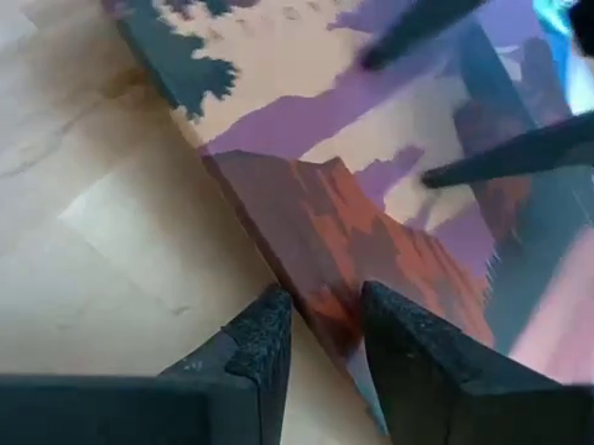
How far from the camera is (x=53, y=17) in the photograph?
0.105 metres

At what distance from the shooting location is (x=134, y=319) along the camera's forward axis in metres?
0.096

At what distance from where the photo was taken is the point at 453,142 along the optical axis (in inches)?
6.18

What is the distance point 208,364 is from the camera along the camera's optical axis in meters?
0.060

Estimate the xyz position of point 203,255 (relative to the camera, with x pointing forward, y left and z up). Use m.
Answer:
(0.112, 0.026, -0.009)

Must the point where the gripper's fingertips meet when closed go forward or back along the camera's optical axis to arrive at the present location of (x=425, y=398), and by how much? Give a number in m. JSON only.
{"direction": "back", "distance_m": 0.054}

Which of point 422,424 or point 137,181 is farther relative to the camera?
point 137,181

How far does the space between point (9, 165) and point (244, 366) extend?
0.074 metres

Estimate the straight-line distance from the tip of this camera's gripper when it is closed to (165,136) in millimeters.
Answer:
63

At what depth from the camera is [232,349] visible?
2.56 inches

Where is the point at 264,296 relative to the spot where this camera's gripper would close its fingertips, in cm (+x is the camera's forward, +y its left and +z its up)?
(-2.0, 1.2, 0.4)

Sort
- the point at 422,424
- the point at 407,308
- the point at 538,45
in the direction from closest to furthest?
the point at 422,424 → the point at 407,308 → the point at 538,45

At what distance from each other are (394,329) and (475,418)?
29mm

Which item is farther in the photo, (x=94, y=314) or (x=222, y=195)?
(x=222, y=195)

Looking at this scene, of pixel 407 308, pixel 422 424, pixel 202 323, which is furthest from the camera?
pixel 202 323

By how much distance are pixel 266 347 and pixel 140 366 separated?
0.044 metres

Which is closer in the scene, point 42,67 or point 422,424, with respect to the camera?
point 422,424

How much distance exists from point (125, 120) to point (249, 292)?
0.197 feet

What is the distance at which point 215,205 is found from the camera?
4.69 inches

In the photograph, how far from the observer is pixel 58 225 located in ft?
0.301

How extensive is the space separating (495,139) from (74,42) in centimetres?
15.6

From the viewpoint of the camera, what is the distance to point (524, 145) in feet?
0.426

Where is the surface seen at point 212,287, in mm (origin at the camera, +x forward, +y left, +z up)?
(111, 24, -18)

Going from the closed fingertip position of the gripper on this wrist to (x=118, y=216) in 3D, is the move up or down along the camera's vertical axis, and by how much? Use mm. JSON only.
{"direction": "up", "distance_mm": 22}

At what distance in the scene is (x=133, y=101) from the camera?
0.112m

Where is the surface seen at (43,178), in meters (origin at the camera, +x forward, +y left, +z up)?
(0.093, 0.061, 0.011)

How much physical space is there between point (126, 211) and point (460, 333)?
0.083 m
